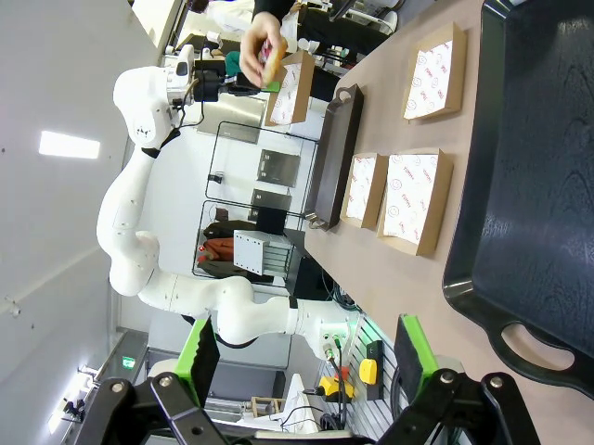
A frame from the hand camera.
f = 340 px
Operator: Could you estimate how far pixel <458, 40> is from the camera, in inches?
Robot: 15.3 in.
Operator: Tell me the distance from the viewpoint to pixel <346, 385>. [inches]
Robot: 34.8 in.
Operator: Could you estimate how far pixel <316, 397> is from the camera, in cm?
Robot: 98.5 cm.
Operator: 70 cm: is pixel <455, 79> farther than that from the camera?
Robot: No.
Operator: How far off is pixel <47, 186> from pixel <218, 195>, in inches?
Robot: 100.4 in.
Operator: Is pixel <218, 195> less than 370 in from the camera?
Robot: Yes.
